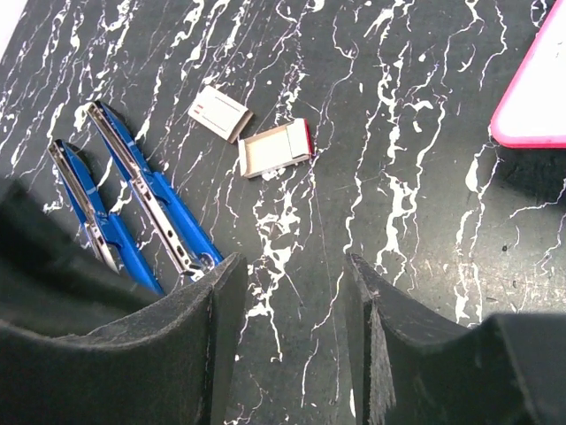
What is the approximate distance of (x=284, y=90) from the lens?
394 millimetres

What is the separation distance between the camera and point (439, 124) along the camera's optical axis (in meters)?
0.312

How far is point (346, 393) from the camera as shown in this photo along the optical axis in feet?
0.949

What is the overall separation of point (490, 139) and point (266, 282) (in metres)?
0.222

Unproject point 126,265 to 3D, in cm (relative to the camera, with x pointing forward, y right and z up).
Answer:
(40.9, -16.1, -5.5)

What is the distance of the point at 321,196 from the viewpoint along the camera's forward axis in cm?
34.3

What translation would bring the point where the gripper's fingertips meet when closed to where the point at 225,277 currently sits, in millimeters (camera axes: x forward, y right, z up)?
(-35, -21, 0)

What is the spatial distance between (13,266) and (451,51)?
0.347 meters

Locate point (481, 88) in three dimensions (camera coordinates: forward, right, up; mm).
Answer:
(304, 164, 103)

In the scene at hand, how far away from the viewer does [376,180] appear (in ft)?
1.064

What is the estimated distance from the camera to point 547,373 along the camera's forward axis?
0.030 meters

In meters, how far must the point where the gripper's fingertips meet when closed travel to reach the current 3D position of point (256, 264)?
0.209

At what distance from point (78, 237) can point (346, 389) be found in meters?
0.357

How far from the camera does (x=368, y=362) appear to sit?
78 millimetres

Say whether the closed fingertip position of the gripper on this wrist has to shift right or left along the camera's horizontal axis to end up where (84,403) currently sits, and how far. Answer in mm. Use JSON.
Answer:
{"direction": "left", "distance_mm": 29}

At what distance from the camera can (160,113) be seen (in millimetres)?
466

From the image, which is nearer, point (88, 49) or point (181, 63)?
point (181, 63)

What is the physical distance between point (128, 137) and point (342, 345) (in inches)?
13.16

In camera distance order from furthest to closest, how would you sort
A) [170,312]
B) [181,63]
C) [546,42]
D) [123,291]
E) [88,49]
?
[88,49]
[181,63]
[546,42]
[123,291]
[170,312]

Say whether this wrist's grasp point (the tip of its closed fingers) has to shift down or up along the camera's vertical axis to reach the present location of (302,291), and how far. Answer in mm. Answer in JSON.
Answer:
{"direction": "down", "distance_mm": 48}

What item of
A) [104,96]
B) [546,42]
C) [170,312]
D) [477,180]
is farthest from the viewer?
[104,96]

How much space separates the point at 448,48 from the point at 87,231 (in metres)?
0.405

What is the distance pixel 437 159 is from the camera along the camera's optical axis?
305 mm

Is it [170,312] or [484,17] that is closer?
[170,312]

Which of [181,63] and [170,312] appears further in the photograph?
[181,63]

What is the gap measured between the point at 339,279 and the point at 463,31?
242mm

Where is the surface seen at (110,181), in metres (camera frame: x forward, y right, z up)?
(0.471, -0.203, 0.036)
